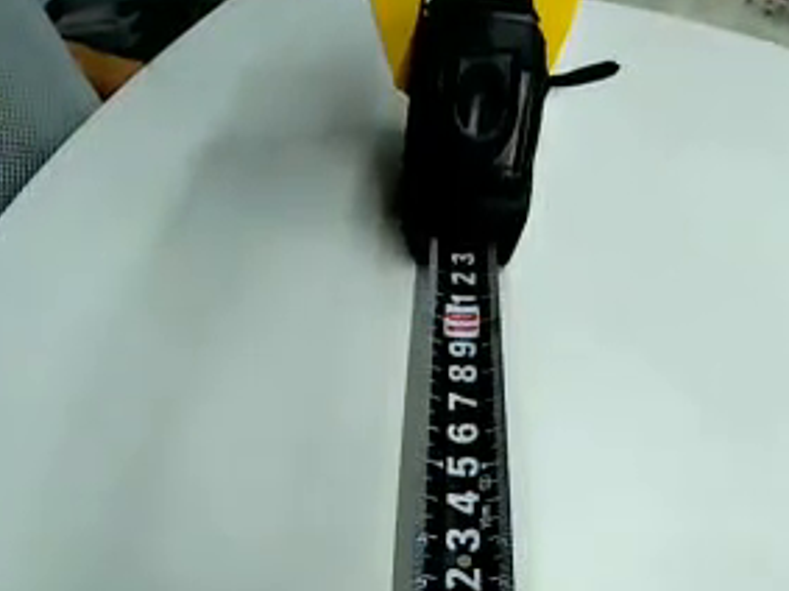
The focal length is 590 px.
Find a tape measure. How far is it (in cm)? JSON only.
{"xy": [464, 553], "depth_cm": 13.3}
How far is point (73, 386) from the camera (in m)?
0.163
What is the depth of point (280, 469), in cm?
15.5
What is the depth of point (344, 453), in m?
0.161
